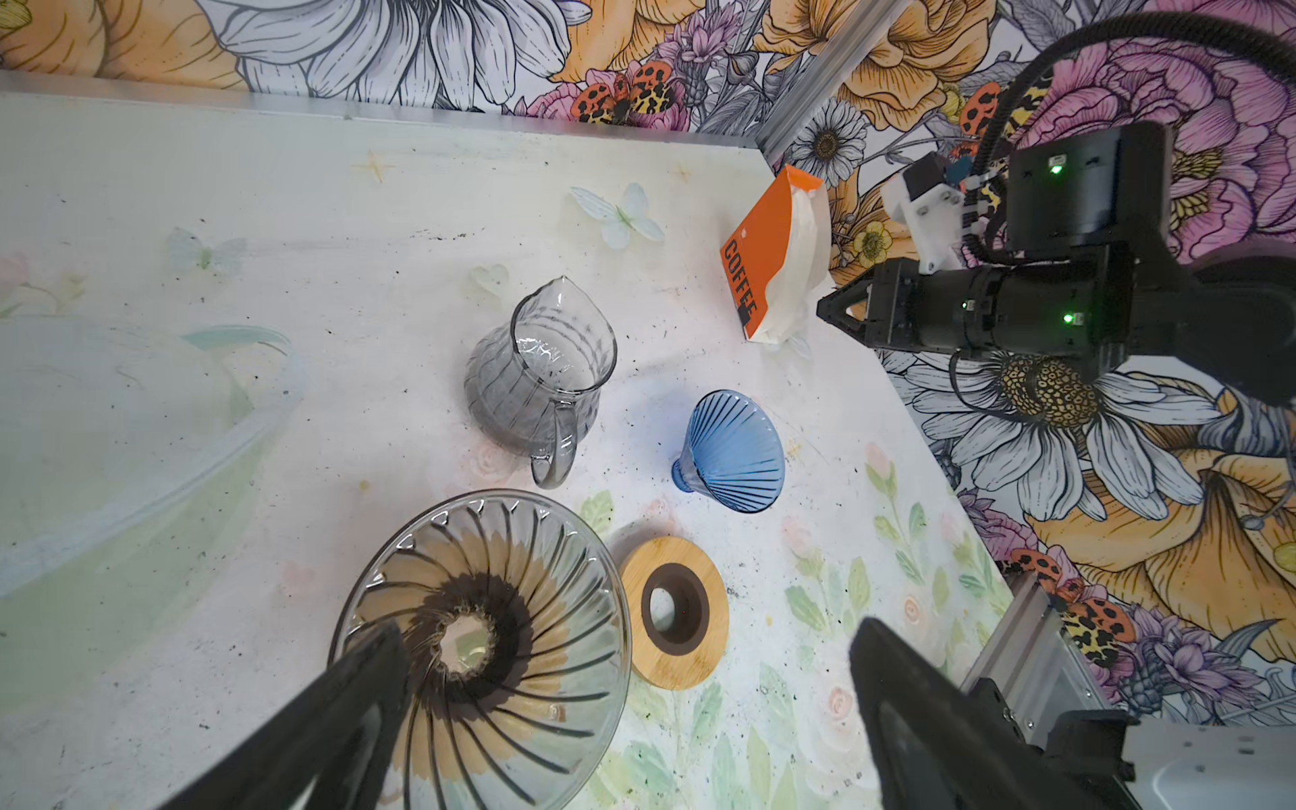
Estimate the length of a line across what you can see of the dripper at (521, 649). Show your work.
True span ≈ 10.8 cm
Opposite edges: (331, 649), (632, 649)
Span in pixels = 632 - 331 = 301 px
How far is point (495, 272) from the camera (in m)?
0.421
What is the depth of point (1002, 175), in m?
0.338
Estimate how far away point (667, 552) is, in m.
0.361
